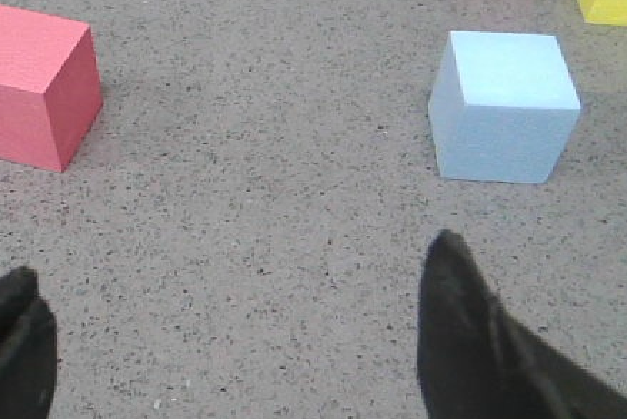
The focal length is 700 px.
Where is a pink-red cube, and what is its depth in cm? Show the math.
Location: (17, 76)
Edge pixels: (2, 157), (36, 13)
Size in pixels = sqrt((36 - 2)^2 + (157 - 13)^2) = 148 px
Real size: about 8.2 cm
Depth = focal length * real size / size in pixels = 700 * 8.2 / 148 = 38.8 cm
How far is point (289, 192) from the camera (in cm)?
39.0
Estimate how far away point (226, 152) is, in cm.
41.0
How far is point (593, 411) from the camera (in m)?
0.07
